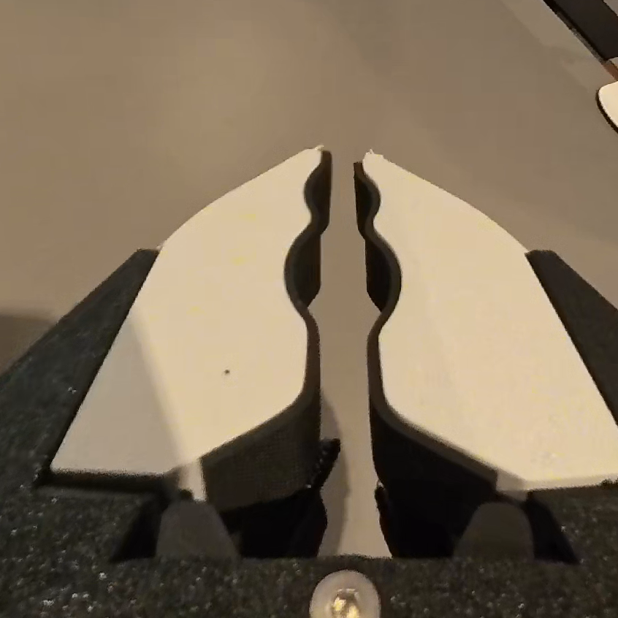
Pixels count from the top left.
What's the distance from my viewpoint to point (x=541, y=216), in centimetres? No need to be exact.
The camera is 31 centimetres from point (x=541, y=216).
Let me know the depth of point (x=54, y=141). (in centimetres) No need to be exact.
Approximately 20 centimetres.
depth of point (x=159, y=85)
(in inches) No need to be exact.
Approximately 9 inches.
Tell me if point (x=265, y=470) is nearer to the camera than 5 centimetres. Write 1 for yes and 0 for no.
0
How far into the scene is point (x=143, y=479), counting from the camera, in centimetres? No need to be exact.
It's roughly 7 centimetres from the lens.
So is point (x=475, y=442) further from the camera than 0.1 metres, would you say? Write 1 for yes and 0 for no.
0
